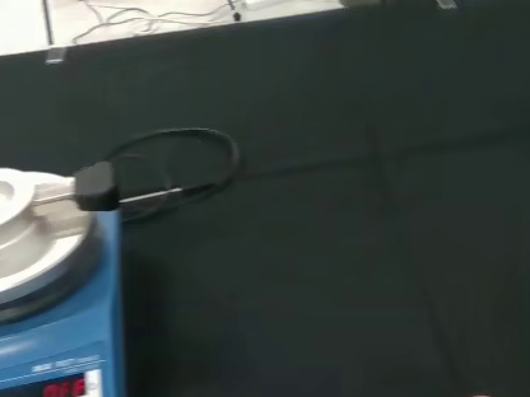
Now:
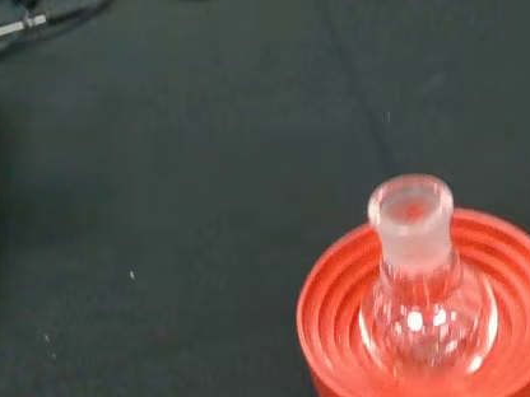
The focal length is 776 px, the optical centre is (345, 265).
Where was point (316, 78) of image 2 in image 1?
[391, 269]
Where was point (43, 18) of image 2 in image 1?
[180, 189]
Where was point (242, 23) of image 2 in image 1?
[334, 215]
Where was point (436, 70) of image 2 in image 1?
[478, 275]
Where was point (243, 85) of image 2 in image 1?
[338, 268]
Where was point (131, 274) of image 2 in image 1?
out of view
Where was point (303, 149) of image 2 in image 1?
[383, 327]
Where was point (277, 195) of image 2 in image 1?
[366, 362]
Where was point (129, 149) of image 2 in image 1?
[256, 311]
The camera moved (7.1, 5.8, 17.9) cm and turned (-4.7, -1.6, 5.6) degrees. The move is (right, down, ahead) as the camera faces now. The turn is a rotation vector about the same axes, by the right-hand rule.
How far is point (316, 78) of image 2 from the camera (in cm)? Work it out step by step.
Same point in image 1: (391, 269)
Lens distortion: small
Without the rotation = (391, 269) rotated by (4.7, 1.6, -5.6) degrees = (410, 200)
Parallax in y = 200 - 78 = 122 px
Pixels from centre = 200 - 265 = -65 px
Depth = (focal length * move down - pixels from centre * move ahead) / parallax = (776 * 5.8 - (-65) * 17.9) / 122 = (4500.8 - (-1163.5)) / 122 = 5664.3 / 122 = 46.4 cm
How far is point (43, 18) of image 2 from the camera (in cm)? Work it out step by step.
Same point in image 1: (180, 189)
Lens distortion: small
Without the rotation = (180, 189) rotated by (4.7, 1.6, -5.6) degrees = (191, 140)
Parallax in x = 191 - 43 = 148 px
Pixels from centre = 191 - 345 = -154 px
Depth = (focal length * move right - pixels from centre * move ahead) / parallax = (776 * 7.1 - (-154) * 17.9) / 148 = (5509.6 - (-2756.6)) / 148 = 8266.2 / 148 = 55.9 cm
